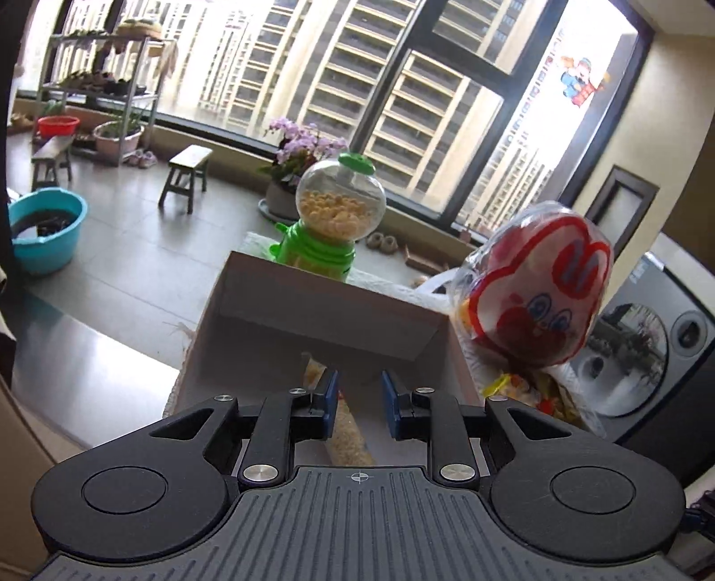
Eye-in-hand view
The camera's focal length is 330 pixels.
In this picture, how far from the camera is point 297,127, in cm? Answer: about 150.5 cm
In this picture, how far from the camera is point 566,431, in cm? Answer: about 6.7 cm
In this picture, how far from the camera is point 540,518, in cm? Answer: about 4.5 cm
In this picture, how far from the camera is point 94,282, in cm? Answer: about 83.8 cm
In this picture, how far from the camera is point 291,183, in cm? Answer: about 154.7 cm
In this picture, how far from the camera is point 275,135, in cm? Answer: about 169.6 cm
